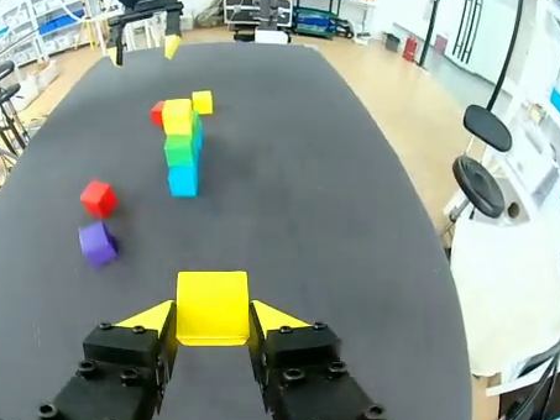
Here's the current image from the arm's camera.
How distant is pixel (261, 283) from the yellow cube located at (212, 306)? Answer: About 15.4 cm apart.
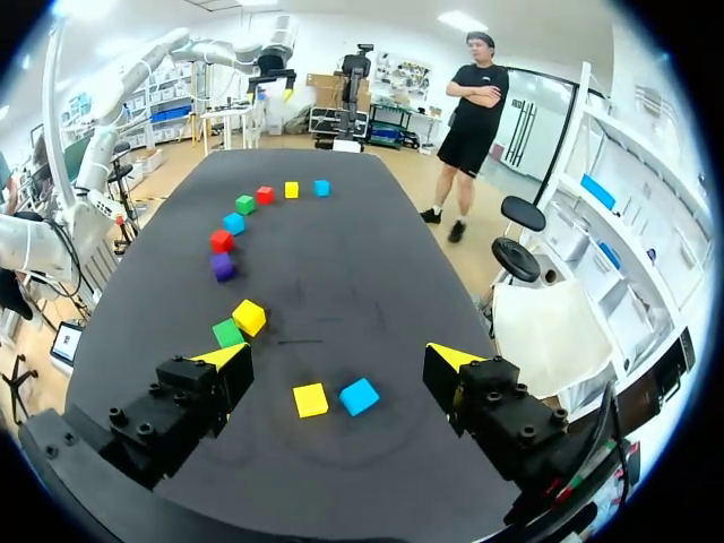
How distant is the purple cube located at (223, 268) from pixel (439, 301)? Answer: About 35.0 cm apart.
